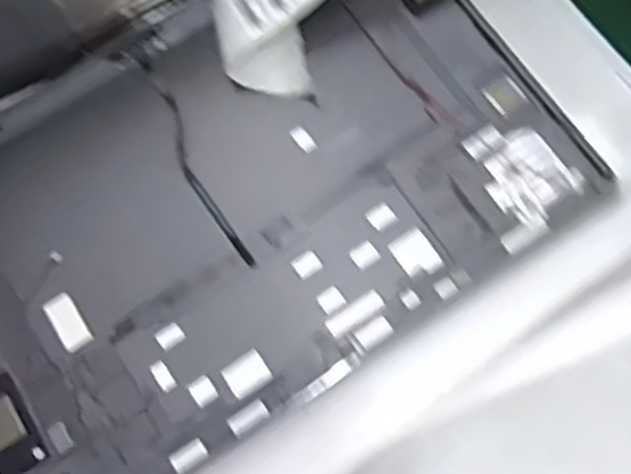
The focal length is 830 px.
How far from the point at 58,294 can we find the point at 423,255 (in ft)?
0.471

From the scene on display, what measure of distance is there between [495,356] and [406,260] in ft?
0.157

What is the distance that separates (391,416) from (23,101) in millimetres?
199

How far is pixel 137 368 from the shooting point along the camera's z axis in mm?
316

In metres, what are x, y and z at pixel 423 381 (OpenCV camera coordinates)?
(0.039, 0.052, 0.305)

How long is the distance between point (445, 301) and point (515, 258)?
0.032 m

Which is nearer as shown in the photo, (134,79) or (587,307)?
(587,307)

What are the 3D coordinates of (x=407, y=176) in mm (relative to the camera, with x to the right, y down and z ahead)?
(36, -24, 327)

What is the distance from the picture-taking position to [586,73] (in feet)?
1.109

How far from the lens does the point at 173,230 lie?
12.96 inches

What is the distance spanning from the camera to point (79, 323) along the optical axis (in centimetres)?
32.2

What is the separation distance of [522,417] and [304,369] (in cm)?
8.6

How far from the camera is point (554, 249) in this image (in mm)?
316

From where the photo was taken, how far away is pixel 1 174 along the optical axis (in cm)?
33.9

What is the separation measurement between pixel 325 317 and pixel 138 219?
0.085 meters

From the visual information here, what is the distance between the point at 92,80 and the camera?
0.347 m

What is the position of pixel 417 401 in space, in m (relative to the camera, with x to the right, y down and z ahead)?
(0.037, 0.059, 0.304)

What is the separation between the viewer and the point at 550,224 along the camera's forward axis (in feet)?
1.045

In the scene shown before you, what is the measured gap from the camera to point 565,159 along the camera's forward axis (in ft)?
1.066

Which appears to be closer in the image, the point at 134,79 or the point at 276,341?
the point at 276,341
